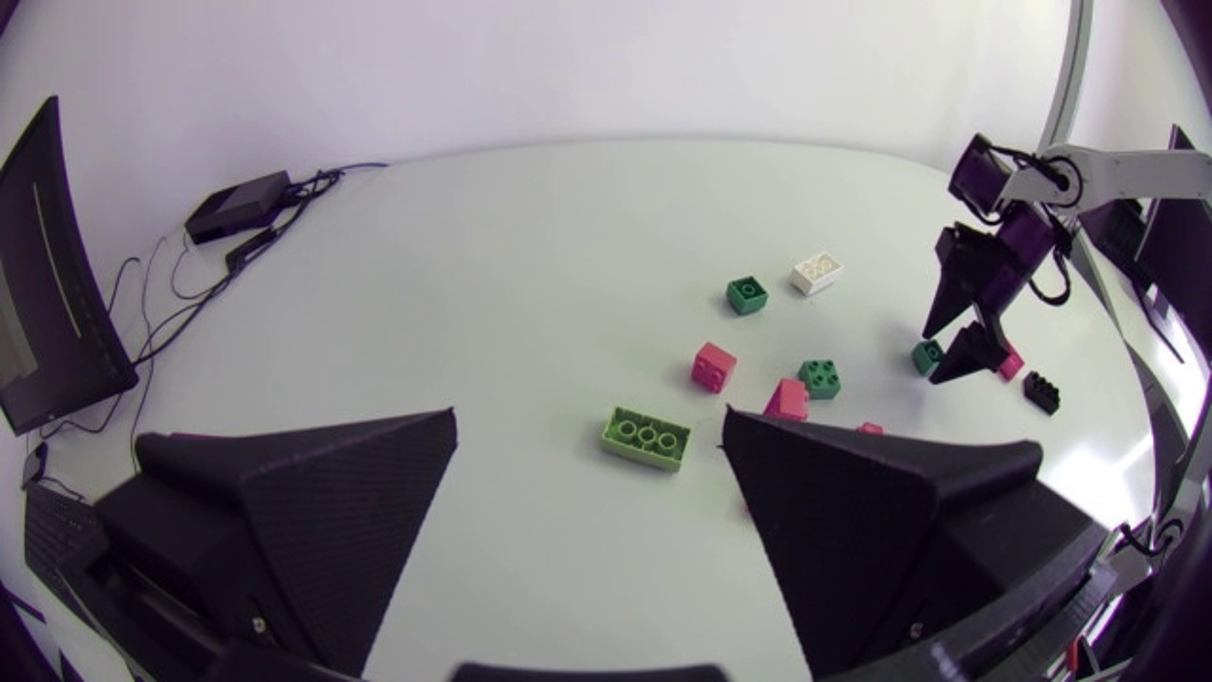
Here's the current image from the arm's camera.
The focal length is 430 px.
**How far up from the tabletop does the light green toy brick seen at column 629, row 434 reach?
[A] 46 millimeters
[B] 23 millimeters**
B

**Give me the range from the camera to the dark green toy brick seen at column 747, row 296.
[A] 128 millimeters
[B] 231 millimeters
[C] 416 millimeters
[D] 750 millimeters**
C

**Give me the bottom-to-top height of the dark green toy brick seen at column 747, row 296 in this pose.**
23 millimeters

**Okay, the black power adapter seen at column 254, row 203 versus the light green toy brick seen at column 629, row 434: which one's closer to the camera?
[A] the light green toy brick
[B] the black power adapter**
A

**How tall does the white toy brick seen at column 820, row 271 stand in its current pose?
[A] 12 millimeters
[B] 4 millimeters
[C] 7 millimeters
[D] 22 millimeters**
D

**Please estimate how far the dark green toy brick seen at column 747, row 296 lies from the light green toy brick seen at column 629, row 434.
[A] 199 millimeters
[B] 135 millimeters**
A

